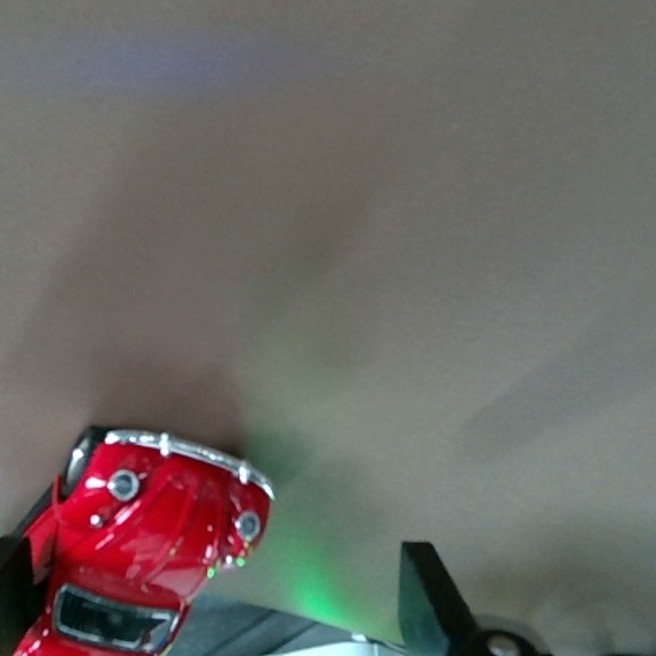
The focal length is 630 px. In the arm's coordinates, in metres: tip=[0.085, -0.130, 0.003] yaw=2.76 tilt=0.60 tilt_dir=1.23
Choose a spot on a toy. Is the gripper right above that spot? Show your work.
Toy: at (148, 558)
Spot straight below the gripper: (222, 501)
Offset right in the image ≈ -0.015 m
Offset up in the image ≈ 0.023 m, after correcting for the viewing angle (in raw pixels, the point is below the landing spot)
Image right, in the arm's axes = (cos(yaw), sin(yaw)) = (cos(2.76), sin(2.76)) = (-0.928, 0.372)
Image up, in the arm's axes = (-sin(yaw), cos(yaw)) = (-0.372, -0.928)
Move = offset right * image right + offset up * image up = -0.015 * (-0.928, 0.372) + 0.023 * (-0.372, -0.928) = (0.005, -0.027) m
Target = tip + move = (0.085, -0.130) + (0.005, -0.027) = (0.090, -0.157) m
Length of the move = sqrt(0.005^2 + (-0.027)^2) = 0.027 m
Lined up (within 0.02 m)? 0.027 >= 0.02, so no
